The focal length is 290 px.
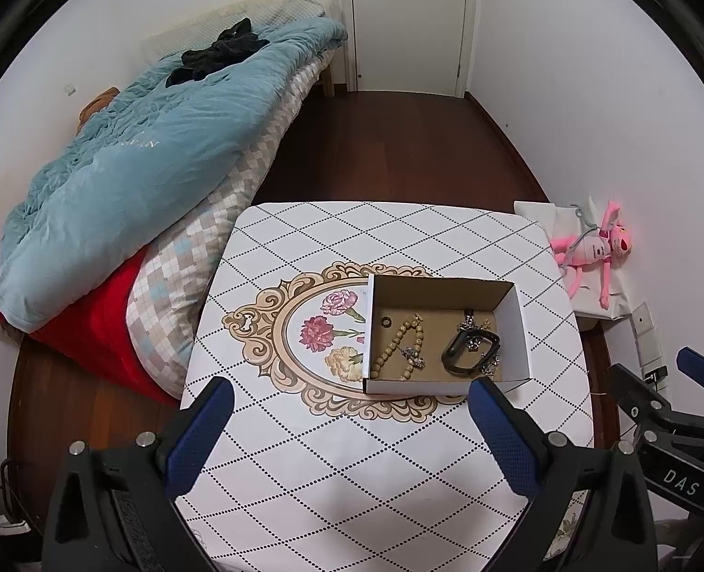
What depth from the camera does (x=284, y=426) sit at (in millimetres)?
292

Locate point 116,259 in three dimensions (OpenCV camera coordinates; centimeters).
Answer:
(-36.6, -4.5, 32.9)

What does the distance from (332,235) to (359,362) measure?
0.21 metres

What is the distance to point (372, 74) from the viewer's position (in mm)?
1725

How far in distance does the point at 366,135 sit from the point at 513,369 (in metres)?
1.49

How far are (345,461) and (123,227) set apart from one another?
1.465 feet

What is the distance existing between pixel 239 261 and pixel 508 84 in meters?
1.72

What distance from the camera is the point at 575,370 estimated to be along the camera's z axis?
301 millimetres

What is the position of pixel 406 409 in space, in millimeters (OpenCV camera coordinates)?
(63, 141, 299)

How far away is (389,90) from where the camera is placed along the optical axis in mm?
1844

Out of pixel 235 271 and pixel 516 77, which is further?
pixel 516 77

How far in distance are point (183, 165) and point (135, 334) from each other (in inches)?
11.41

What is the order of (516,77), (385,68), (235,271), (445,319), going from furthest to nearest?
(385,68), (516,77), (235,271), (445,319)

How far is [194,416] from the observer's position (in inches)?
3.04

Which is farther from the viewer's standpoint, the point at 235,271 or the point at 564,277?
the point at 564,277

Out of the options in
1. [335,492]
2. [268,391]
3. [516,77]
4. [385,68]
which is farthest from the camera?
[385,68]

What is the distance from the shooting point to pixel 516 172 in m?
1.27

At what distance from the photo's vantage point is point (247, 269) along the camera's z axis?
411 millimetres

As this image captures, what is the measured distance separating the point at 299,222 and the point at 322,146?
44.29 inches

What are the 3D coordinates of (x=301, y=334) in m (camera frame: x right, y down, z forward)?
(-0.064, 0.062, 0.354)

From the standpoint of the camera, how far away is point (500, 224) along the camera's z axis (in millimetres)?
447

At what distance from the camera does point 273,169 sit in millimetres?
1281
